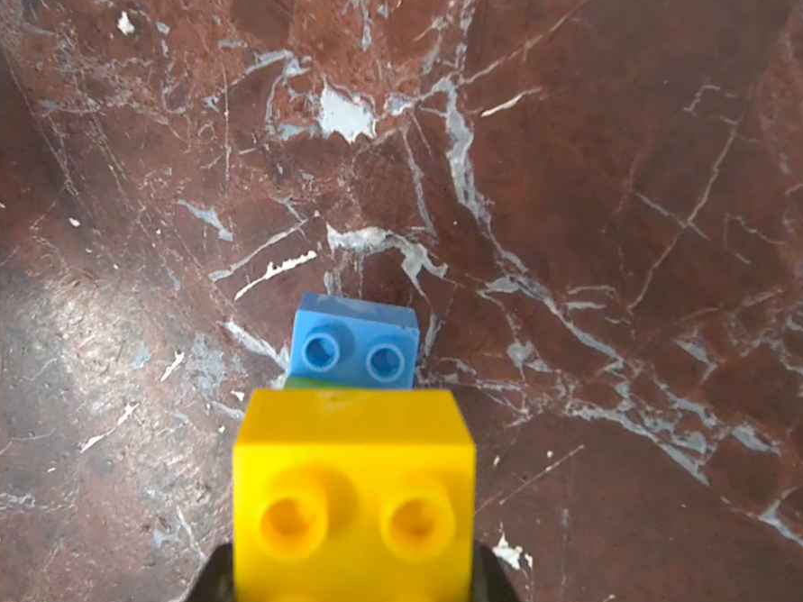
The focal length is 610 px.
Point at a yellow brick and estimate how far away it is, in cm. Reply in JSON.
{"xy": [351, 464], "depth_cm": 8.0}
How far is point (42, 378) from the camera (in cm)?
22.0
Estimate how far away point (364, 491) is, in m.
0.080
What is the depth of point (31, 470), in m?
0.224
